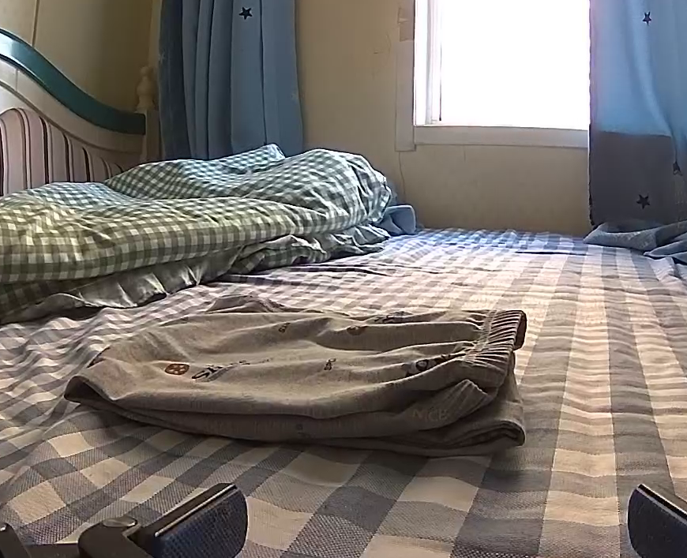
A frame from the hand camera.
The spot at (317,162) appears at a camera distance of 1153 millimetres.
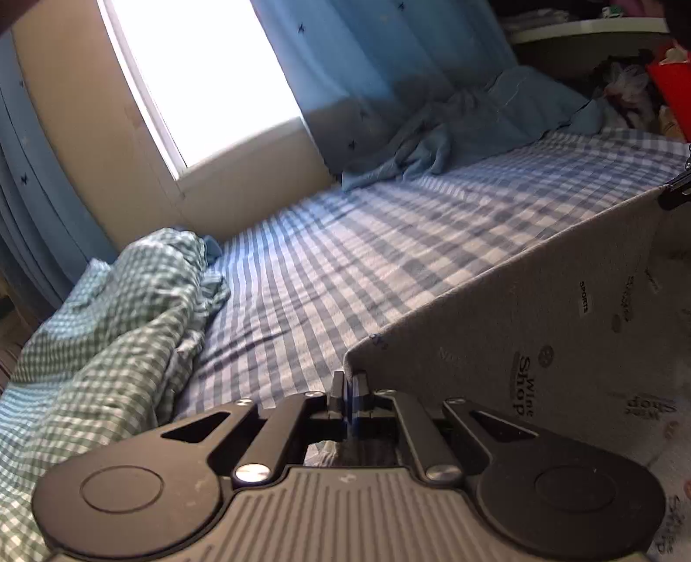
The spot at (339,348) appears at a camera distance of 385 millimetres.
